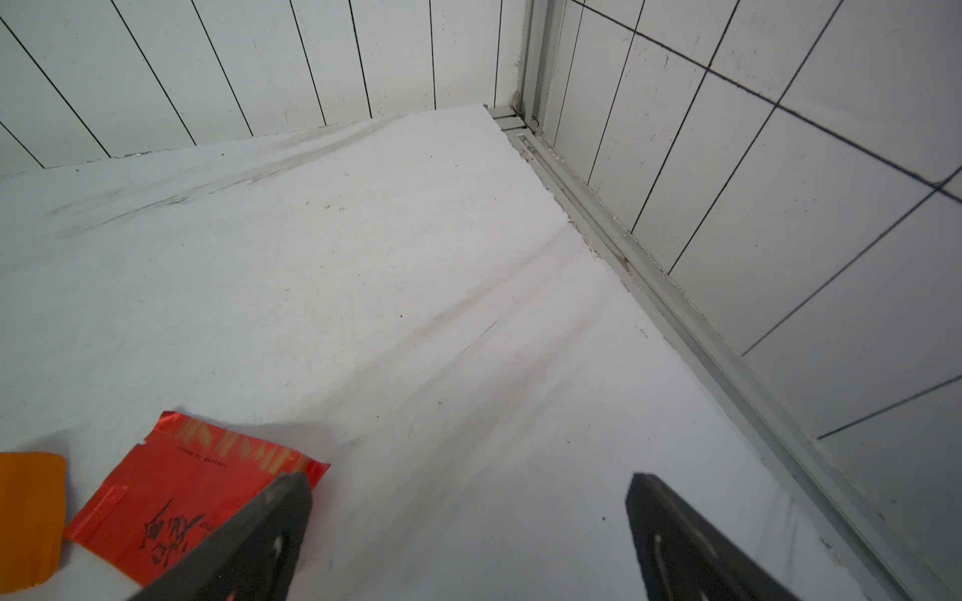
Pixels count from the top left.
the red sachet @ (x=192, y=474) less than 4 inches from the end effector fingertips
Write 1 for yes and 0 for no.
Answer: 0
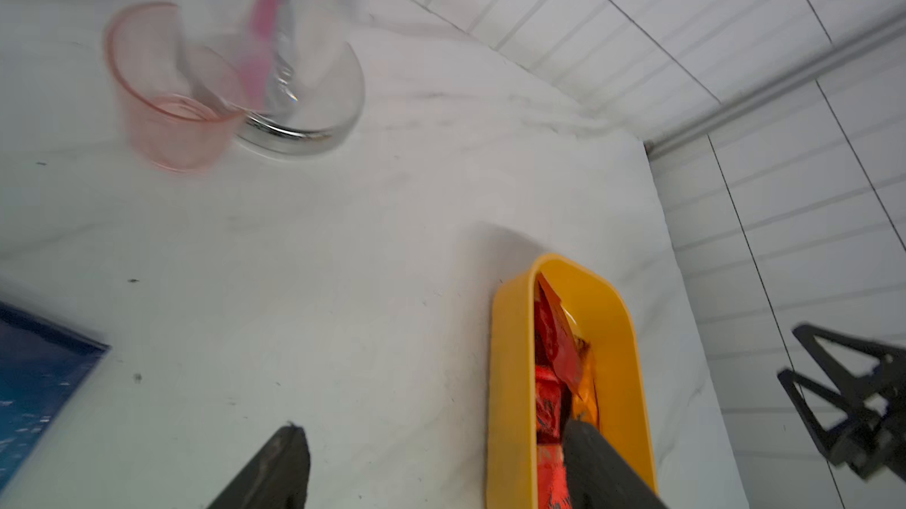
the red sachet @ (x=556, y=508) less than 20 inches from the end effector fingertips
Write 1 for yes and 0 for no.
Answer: 1
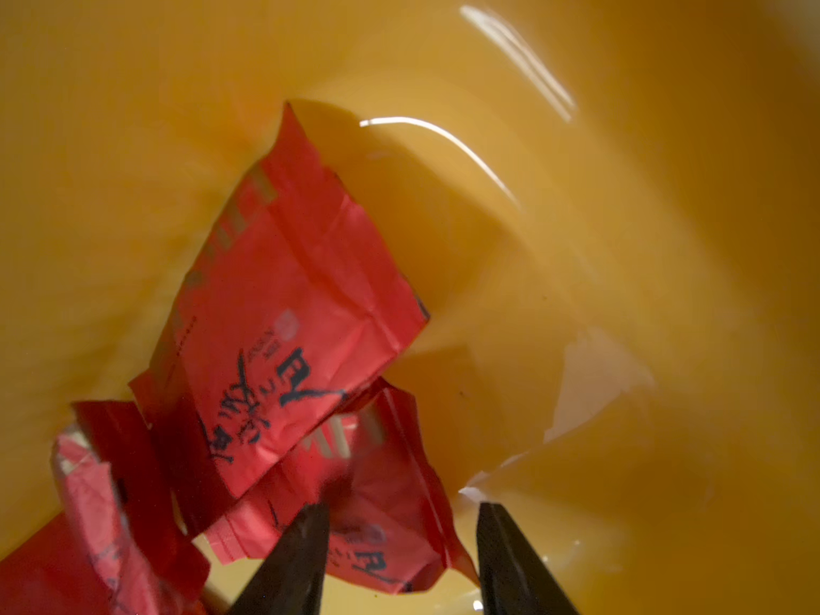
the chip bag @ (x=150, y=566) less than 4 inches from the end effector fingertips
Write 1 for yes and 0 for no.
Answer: 1
